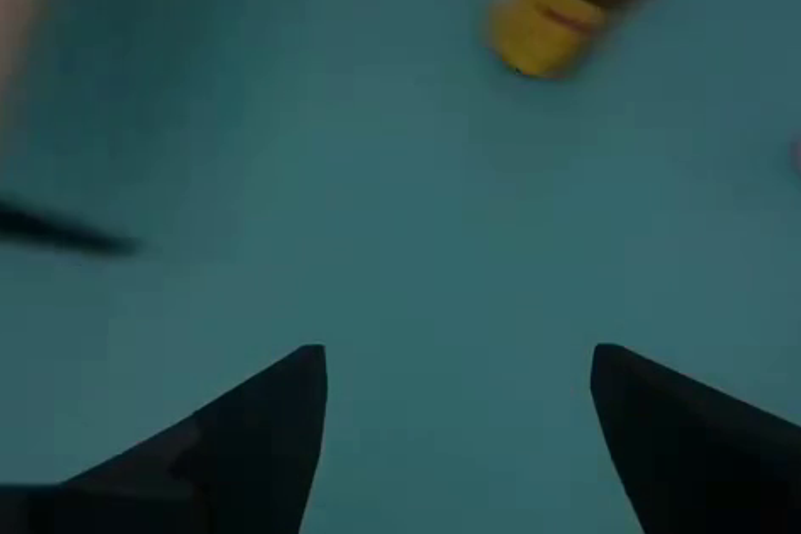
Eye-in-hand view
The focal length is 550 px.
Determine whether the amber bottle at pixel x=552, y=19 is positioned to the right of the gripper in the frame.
Yes.
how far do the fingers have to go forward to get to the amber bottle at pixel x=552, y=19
About 20.6 cm.
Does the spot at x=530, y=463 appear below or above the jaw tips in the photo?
Below.
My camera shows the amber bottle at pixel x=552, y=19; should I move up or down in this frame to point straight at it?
Up.
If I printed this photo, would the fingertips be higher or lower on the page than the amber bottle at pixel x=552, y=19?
Lower.
